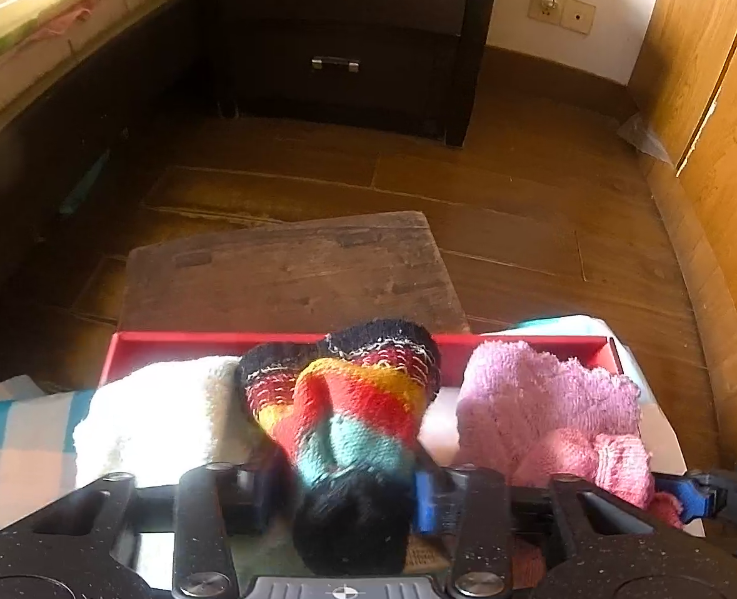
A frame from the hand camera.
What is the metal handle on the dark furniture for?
It is for pulling the drawer open.
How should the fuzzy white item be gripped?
Pinch a fold of the soft fabric gently and lift it slowly so it doesn't snag.
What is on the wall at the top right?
It is a pair of wall socket plates.
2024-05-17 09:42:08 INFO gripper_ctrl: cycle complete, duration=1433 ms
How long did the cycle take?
The cycle took 1433 ms.
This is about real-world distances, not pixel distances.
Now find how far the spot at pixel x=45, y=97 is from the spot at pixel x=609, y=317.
They're about 87.6 centimetres apart.
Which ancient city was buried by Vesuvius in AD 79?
Pompeii
